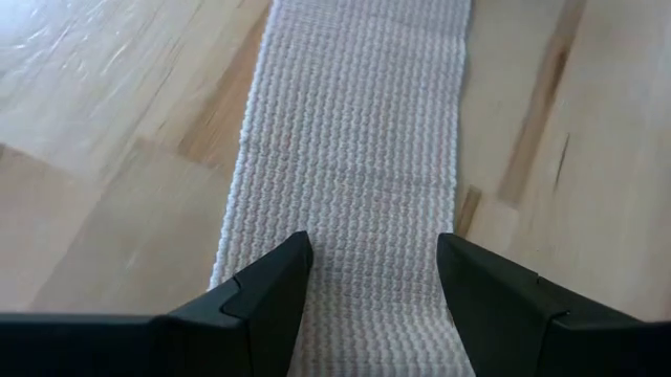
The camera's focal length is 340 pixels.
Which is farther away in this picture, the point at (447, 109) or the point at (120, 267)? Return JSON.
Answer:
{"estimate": "point at (447, 109)"}
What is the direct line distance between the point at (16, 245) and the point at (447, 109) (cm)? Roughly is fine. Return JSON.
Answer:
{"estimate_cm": 14}
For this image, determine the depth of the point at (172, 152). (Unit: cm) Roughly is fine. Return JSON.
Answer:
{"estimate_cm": 11}
